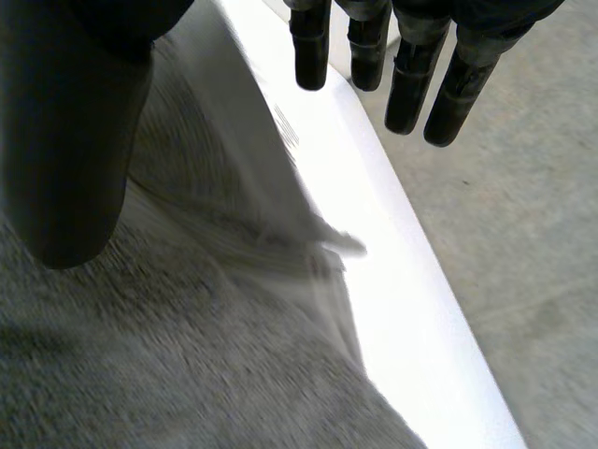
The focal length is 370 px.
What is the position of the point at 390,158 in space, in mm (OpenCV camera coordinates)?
(188, -125, 734)

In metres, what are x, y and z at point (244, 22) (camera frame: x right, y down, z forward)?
(-0.068, -0.264, 0.488)

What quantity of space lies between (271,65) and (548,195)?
448mm

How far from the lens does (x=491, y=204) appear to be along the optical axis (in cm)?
59.4

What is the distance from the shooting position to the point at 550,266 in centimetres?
52.5

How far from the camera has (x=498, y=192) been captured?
0.591 metres

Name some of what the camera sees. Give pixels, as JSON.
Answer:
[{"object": "towel", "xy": [234, 355]}]

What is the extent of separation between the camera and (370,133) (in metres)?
0.714

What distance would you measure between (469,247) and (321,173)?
324 millimetres

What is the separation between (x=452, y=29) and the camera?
0.714 metres

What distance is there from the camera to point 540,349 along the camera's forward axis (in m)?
0.511

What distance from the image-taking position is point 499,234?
0.577 meters

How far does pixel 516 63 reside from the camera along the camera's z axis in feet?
2.027

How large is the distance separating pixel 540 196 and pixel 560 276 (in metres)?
0.121

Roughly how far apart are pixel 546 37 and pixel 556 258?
1.191 ft
